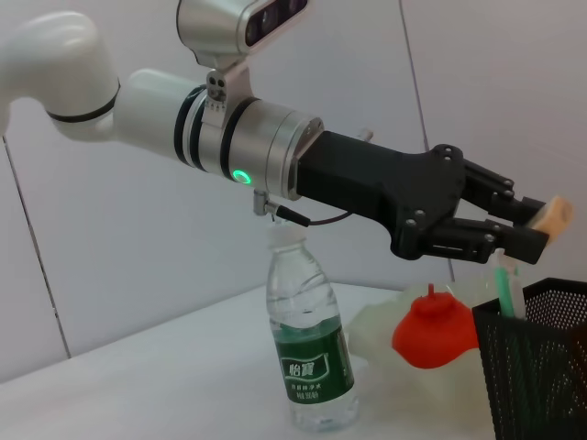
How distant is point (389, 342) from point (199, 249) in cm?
52.0

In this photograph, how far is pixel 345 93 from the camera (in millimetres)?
828

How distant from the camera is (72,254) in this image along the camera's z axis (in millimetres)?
895

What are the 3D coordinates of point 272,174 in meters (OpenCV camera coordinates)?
(-0.018, -0.032, 0.375)

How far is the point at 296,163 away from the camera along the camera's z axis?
371 mm

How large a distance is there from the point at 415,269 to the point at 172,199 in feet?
1.434

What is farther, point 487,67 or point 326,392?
point 487,67

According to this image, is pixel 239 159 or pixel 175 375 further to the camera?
pixel 175 375

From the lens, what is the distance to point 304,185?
378 millimetres

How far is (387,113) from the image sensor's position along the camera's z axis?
769mm

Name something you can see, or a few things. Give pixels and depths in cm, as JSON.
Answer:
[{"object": "eraser", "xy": [555, 215], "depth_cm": 35.5}]

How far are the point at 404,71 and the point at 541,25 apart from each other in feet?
0.633

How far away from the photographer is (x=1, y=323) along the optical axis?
84.2cm

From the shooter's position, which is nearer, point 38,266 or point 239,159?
point 239,159

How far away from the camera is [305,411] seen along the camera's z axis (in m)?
0.466

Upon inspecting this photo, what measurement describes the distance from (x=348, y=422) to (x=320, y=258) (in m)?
0.528

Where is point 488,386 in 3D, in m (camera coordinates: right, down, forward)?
(0.122, 0.107, 0.362)

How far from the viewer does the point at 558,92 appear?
22.41 inches
